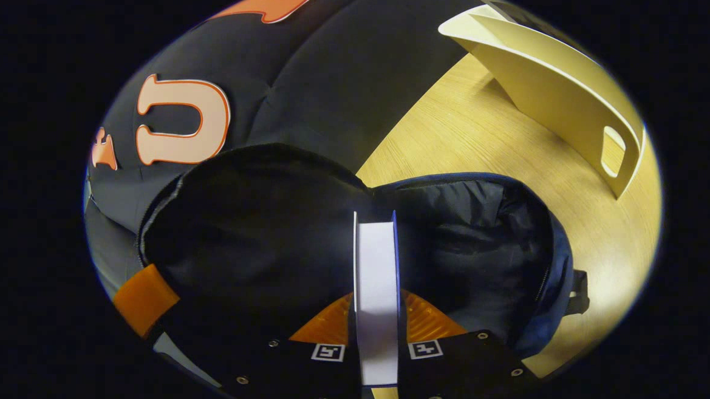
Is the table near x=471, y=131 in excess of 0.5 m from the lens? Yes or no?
No.

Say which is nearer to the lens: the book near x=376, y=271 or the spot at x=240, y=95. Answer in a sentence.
In the depth comparison of the book near x=376, y=271 and the spot at x=240, y=95, the closer one is the book near x=376, y=271.

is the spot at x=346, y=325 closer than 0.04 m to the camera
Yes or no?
No.

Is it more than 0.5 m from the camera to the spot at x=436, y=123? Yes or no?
No.

